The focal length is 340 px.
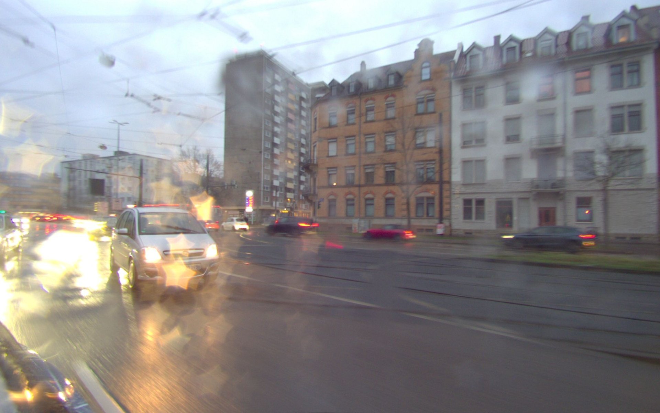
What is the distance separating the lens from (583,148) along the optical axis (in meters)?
28.4

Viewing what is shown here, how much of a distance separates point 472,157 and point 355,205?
13.0m

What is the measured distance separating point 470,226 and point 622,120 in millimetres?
16762

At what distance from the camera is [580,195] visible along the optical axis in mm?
28403

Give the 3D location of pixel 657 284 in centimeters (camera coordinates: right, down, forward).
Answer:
(797, 184, 821)

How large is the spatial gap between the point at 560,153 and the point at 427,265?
25331mm

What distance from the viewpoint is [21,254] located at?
506 inches

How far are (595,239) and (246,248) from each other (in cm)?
1822

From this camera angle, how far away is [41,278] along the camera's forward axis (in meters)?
7.85

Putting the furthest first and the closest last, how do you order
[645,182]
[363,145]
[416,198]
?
[363,145] → [416,198] → [645,182]

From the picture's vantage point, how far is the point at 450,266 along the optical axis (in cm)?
1088

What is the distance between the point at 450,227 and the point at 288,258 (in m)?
24.7

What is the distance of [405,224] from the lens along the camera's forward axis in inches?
1392

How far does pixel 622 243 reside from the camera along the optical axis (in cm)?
2673

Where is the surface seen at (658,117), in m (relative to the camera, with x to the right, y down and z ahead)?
(25.43, -6.52, 26.18)

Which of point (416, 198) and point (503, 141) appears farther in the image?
point (416, 198)

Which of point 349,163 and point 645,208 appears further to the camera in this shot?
point 349,163

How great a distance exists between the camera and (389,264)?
440 inches

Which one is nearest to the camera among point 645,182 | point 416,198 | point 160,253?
point 160,253

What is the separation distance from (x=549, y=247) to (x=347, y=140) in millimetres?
24492

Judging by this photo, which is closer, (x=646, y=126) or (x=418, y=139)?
(x=646, y=126)

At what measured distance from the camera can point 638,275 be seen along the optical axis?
31.3 ft

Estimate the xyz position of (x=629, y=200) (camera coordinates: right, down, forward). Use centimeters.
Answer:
(2385, -36, 2684)
